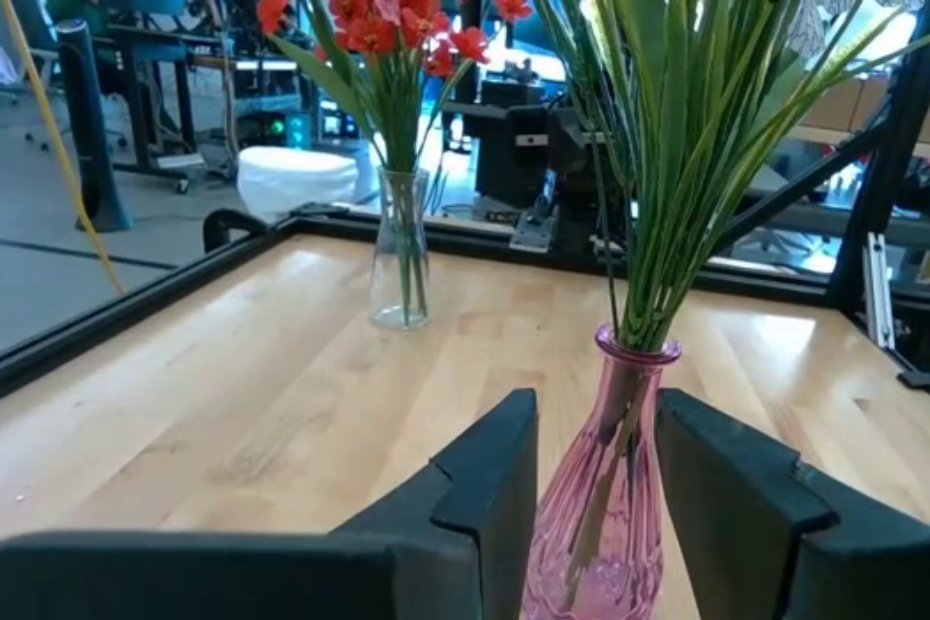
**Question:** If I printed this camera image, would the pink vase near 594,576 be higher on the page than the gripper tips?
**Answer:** no

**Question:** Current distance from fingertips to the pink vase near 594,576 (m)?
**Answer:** 0.170 m

